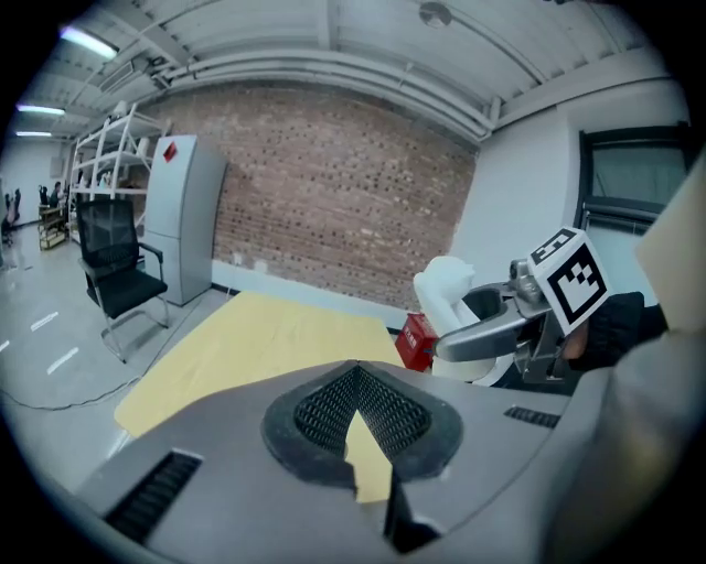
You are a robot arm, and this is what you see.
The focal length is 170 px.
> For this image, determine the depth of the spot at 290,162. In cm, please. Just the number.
131
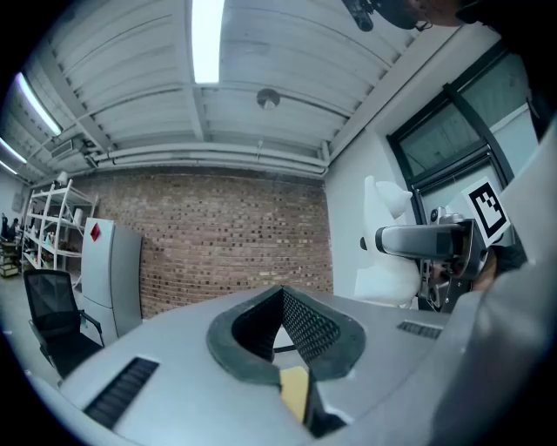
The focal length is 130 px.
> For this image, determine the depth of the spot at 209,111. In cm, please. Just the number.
112
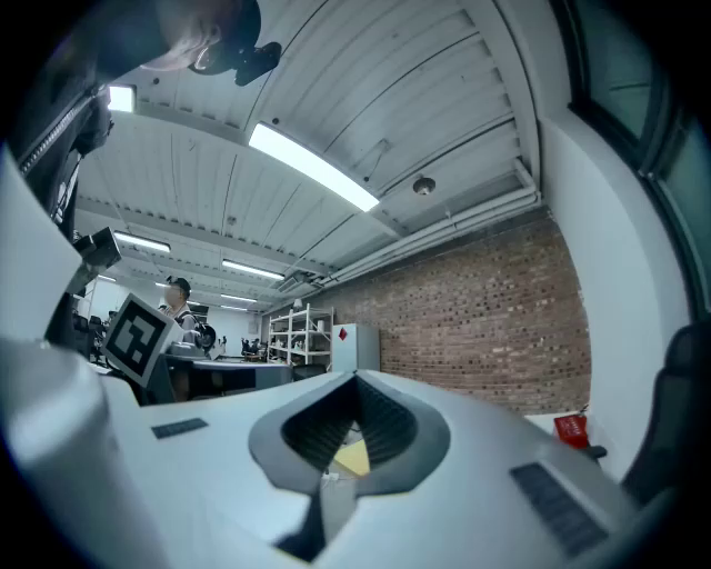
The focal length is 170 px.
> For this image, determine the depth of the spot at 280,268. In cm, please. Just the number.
340
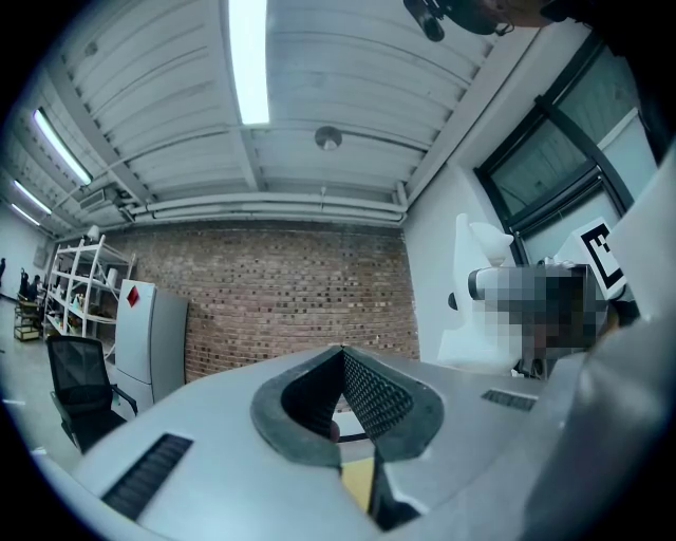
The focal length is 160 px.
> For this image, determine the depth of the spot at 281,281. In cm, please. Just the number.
157
